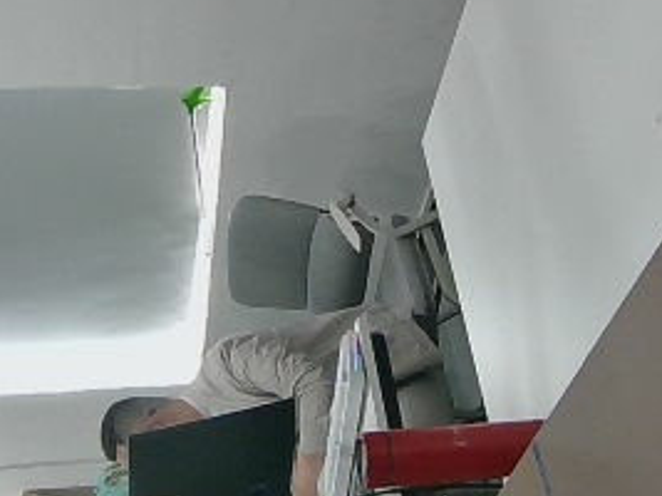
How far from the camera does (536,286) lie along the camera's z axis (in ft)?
4.536

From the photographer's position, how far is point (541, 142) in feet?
4.398

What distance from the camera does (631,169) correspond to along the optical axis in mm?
1123

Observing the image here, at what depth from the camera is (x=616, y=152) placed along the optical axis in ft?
3.777

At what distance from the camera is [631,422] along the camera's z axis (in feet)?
3.039

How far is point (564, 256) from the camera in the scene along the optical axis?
1293mm

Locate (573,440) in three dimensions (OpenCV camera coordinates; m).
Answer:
(0.218, 0.172, 1.041)

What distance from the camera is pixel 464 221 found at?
1.637 metres

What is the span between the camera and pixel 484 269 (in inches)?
61.52

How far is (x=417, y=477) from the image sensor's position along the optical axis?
134.0cm

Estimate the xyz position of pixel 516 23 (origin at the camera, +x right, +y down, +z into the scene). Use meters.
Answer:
(0.231, -0.278, 1.400)
